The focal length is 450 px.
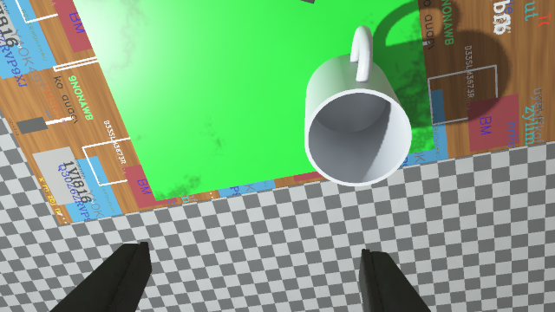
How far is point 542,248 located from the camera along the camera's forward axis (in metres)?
1.48

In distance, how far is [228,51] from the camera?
1.431 feet

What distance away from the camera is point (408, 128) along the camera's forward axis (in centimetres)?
34.2

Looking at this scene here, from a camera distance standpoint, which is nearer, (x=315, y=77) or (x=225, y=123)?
(x=315, y=77)

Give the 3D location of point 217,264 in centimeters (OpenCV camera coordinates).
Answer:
(-21.4, 38.6, 160.4)

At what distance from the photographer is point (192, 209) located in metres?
1.51

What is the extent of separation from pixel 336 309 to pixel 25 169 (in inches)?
46.46

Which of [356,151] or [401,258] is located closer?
[356,151]

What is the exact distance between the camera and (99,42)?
44.2cm

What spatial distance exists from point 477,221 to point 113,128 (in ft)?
4.24

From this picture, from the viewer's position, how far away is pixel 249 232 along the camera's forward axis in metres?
1.53

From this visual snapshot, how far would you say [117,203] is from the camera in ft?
1.71

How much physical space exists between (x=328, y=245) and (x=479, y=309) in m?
0.60

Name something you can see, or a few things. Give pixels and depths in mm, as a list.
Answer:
- mug (355, 120): 453 mm

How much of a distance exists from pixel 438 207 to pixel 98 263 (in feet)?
3.94

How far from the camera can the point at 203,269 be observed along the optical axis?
1.62 m

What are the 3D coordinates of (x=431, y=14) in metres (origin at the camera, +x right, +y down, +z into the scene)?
(0.139, -0.128, 0.409)
